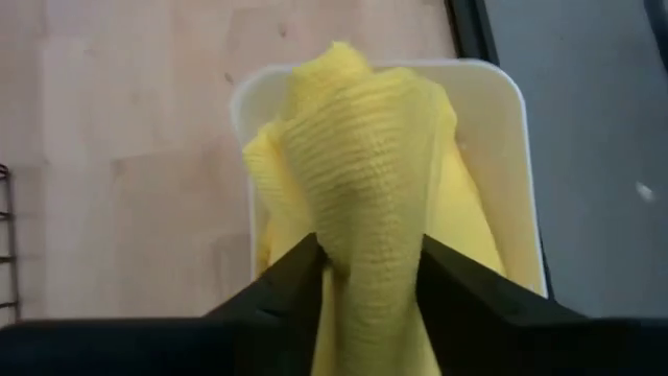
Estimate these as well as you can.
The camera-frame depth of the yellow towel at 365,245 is 3.4 in.
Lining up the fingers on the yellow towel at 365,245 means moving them 0.1 in left and 0.5 in up.
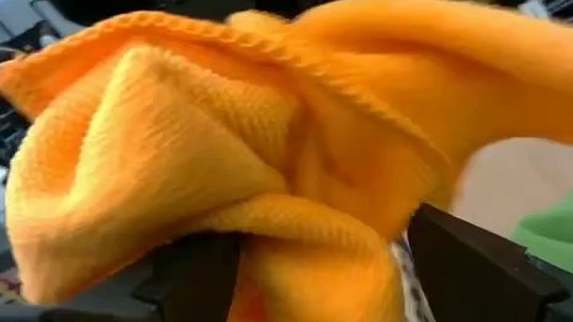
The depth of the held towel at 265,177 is 3.5 in.
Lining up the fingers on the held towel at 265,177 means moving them 0.6 in left and 0.8 in up.
